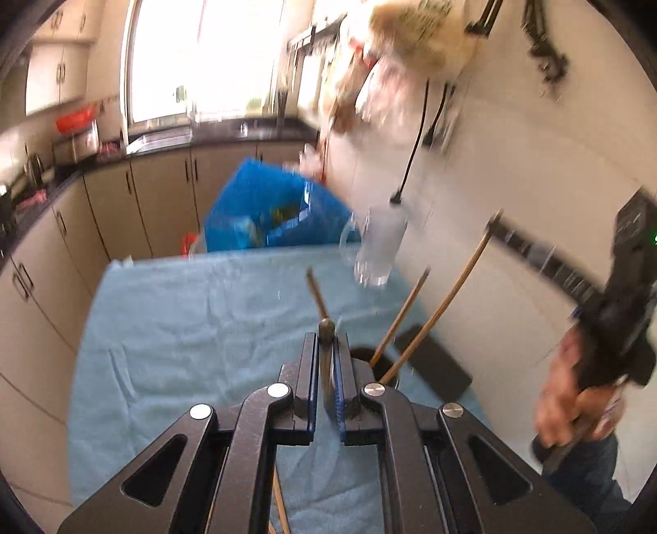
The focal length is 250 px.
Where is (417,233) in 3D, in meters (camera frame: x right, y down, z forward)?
(0.254, -0.116, 0.667)

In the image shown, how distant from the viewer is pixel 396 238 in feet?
1.542

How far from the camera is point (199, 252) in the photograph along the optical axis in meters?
0.812

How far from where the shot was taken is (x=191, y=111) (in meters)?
1.221

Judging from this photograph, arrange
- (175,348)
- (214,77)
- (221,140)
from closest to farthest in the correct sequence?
(175,348)
(221,140)
(214,77)

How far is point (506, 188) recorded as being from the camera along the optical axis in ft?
1.238

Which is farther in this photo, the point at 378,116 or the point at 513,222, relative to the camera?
the point at 378,116

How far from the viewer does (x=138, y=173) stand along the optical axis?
102.8 cm

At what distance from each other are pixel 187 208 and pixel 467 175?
4.623ft

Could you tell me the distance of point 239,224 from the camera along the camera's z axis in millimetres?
729

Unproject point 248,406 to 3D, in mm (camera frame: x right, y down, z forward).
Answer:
(-24, 41, 68)

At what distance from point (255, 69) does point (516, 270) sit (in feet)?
6.426

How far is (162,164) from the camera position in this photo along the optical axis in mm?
1059

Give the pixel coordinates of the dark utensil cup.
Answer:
(366, 357)

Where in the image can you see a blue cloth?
(185, 329)

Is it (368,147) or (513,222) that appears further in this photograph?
(368,147)

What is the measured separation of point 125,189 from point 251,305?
50.70 inches

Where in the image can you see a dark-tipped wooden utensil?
(325, 329)

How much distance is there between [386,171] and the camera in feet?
2.481

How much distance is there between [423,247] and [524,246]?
0.525 meters
